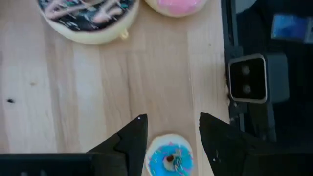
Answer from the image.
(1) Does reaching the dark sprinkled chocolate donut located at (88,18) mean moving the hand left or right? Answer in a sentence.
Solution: To line up with the dark sprinkled chocolate donut located at (88,18), the gripper must shift left.
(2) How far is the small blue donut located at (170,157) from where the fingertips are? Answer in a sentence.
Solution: The small blue donut located at (170,157) sits 6.6 cm from the gripper's fingertips.
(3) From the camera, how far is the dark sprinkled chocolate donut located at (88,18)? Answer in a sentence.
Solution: Measured from the camera, the dark sprinkled chocolate donut located at (88,18) is 12.4 cm away.
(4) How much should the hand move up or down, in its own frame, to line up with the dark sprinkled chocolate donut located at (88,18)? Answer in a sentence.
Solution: Relative to where the jaws point in the wrist view, the dark sprinkled chocolate donut located at (88,18) is 6.6 cm up.
